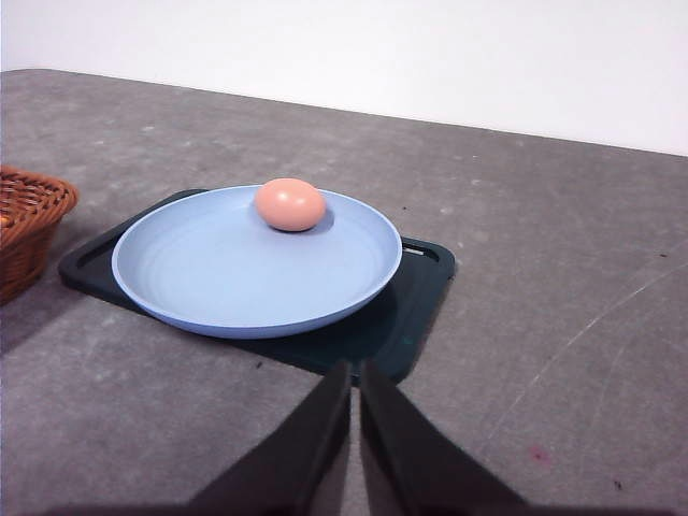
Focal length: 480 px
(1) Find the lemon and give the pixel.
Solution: not in the image
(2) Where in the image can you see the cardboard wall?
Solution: no cardboard wall in view
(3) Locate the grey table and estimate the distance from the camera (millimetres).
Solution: (538,269), 393 mm
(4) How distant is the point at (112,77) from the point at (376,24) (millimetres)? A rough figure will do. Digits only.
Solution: 489
